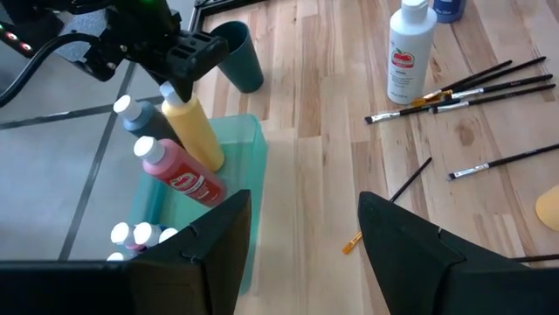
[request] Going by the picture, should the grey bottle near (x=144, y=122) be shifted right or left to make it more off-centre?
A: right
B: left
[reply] B
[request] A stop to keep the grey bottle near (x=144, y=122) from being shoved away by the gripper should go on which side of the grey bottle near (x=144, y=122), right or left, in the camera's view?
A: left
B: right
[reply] A
